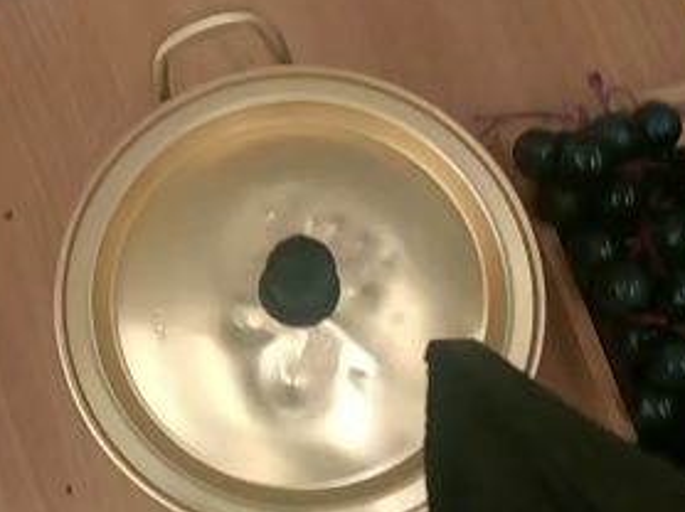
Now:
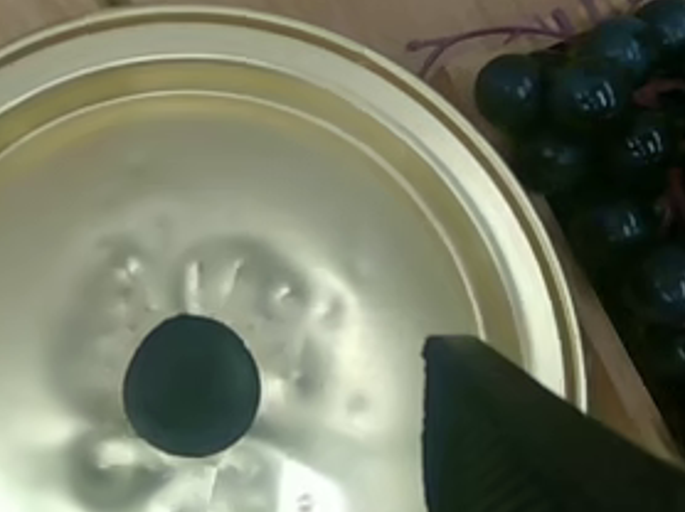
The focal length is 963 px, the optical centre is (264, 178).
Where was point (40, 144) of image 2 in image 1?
[229, 139]
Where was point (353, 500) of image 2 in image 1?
[385, 375]
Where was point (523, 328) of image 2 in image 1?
[511, 292]
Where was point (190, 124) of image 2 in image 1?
[319, 140]
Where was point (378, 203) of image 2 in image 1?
[429, 203]
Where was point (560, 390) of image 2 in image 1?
[529, 332]
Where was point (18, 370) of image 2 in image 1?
[199, 264]
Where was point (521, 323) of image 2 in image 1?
[510, 289]
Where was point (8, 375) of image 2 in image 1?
[193, 266]
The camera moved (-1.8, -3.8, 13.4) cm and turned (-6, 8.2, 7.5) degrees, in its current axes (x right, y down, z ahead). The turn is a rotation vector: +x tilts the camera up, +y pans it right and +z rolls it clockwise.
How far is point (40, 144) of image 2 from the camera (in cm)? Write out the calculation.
Same point in image 1: (229, 139)
Lens distortion: small
With the camera's turn undone = (229, 139) rotated by (6, -8.2, -7.5) degrees = (77, 50)
Parallax in y = 50 − 144 = -94 px
Pixels from centre = 50 − 178 = -128 px
Depth = (focal length × move down − pixels from centre × move ahead) ÷ parallax = (963 × (-3.8) − (-128) × 13.4) ÷ (-94) = (-3659.4 − (-1715.2)) ÷ (-94) = -1944.2 ÷ (-94) = 20.7 cm
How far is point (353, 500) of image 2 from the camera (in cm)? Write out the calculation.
Same point in image 1: (385, 375)
Lens distortion: small
With the camera's turn undone = (385, 375) rotated by (6, -8.2, -7.5) degrees = (264, 263)
Parallax in y = 263 − 500 = -237 px
Pixels from centre = 263 − 178 = 85 px
Depth = (focal length × move down − pixels from centre × move ahead) ÷ parallax = (963 × (-3.8) − 85 × 13.4) ÷ (-237) = (-3659.4 − 1139) ÷ (-237) = -4798.4 ÷ (-237) = 20.2 cm
